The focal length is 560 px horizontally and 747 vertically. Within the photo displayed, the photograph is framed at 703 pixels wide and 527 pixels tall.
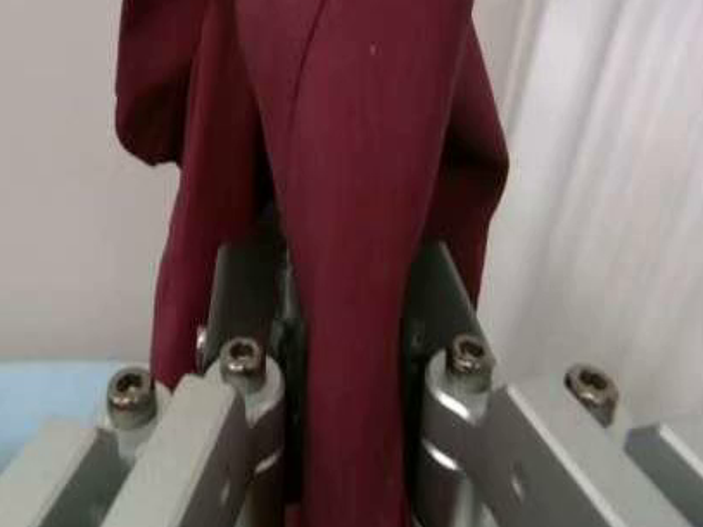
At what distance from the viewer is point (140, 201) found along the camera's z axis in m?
0.662

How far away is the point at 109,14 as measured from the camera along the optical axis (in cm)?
56.6

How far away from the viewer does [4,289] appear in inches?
25.36

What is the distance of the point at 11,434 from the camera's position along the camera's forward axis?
2.031ft

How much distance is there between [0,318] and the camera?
65.5cm

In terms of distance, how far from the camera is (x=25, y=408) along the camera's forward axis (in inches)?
25.26

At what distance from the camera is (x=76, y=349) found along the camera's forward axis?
2.331 feet

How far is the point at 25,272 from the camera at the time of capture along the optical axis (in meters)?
0.647
